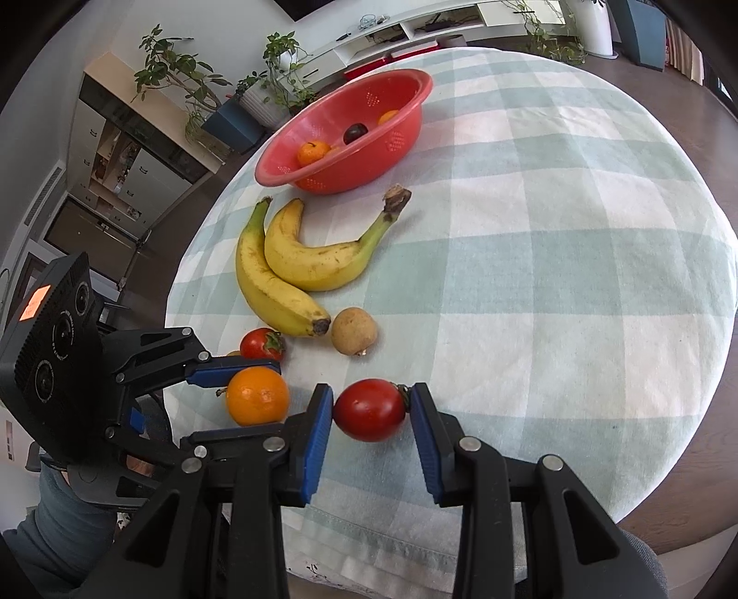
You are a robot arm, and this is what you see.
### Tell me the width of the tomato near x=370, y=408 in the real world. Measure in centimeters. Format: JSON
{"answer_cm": 2.9}

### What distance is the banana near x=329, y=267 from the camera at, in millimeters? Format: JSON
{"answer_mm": 186}

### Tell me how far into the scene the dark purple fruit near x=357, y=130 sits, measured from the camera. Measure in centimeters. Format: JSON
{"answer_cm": 25.4}

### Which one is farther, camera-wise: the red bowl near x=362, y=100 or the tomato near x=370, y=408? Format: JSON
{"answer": "red bowl"}

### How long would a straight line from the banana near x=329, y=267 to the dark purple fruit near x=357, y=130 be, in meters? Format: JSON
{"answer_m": 0.182}

